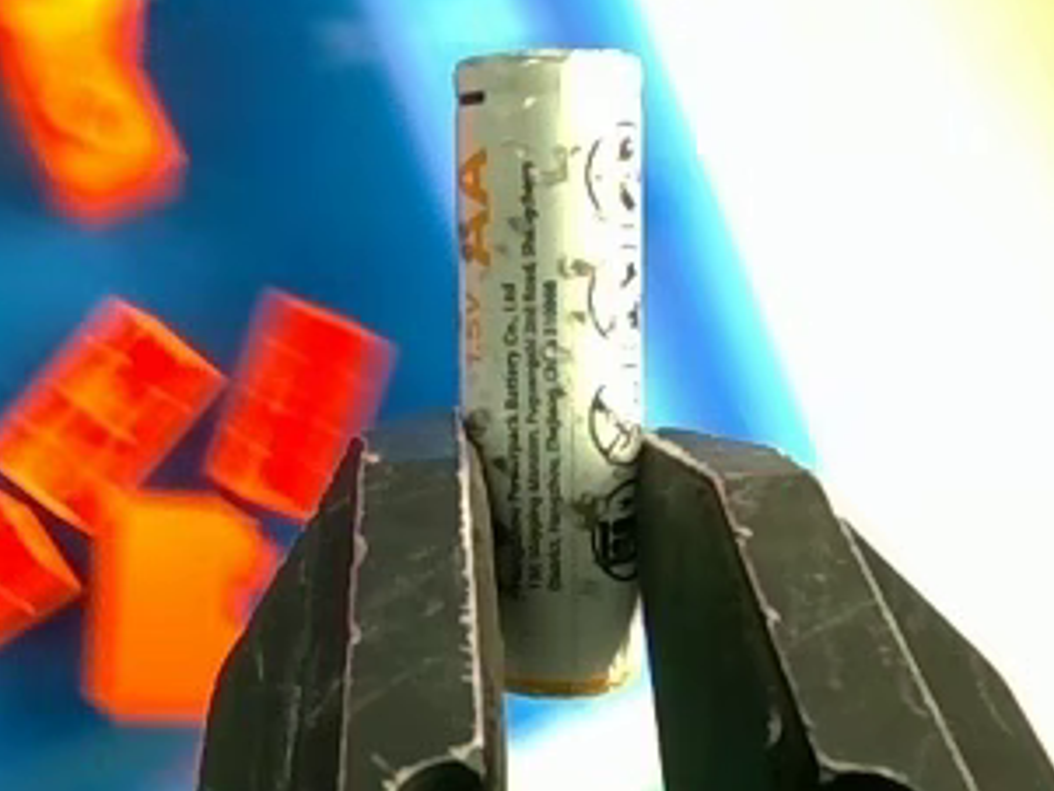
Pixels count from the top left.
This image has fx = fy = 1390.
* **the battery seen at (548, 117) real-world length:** 5 cm.
